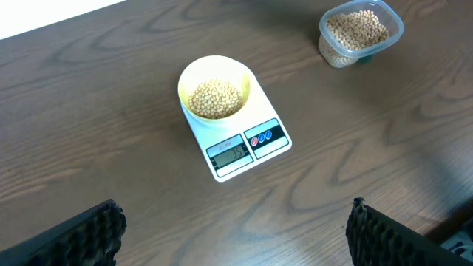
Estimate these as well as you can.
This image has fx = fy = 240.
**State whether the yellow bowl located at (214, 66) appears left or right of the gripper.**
I'm going with left.

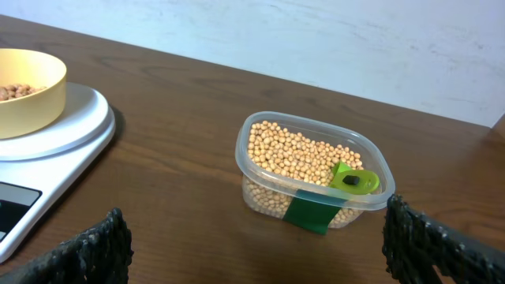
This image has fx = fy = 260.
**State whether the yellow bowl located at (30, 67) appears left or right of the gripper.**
I'm going with left.

